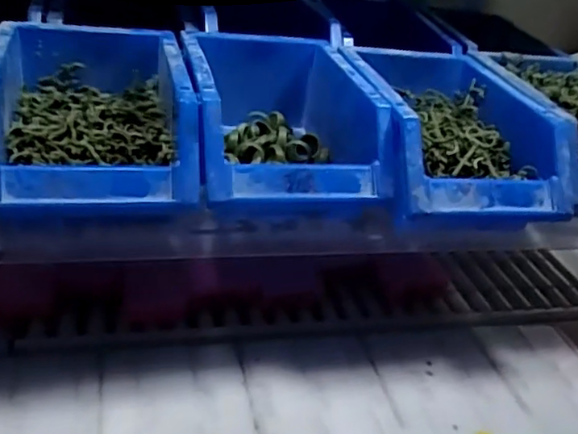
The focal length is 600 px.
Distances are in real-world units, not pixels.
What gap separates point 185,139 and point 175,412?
17.2cm

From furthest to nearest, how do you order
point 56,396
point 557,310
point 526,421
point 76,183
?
point 557,310, point 526,421, point 56,396, point 76,183

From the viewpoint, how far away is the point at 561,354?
47.9cm

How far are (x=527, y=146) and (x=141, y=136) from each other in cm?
27.2

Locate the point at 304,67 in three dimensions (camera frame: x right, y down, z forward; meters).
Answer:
(0.013, -0.125, 0.501)

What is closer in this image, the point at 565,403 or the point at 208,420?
the point at 208,420

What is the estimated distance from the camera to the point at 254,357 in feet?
1.404

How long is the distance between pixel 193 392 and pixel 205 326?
0.076m

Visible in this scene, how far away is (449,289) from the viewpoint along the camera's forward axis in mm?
541

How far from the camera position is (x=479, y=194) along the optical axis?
386mm

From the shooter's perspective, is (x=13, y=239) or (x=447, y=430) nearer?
(x=13, y=239)

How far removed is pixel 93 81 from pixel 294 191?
19.4 cm

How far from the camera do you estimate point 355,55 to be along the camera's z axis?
0.468 meters

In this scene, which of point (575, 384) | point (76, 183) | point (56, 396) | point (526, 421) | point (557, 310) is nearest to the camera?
point (76, 183)

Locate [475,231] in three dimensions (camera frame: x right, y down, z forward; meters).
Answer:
(0.131, 0.010, 0.421)

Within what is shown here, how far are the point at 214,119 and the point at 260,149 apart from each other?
8.1 centimetres

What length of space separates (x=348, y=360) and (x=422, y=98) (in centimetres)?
21.8

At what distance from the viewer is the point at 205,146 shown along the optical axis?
351 millimetres

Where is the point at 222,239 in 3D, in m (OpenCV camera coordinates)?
(-0.041, 0.014, 0.375)

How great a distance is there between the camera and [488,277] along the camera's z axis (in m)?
0.568

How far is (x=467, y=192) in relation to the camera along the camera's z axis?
0.385 m

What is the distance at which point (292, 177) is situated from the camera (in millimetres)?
369

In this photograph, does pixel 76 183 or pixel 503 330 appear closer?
pixel 76 183
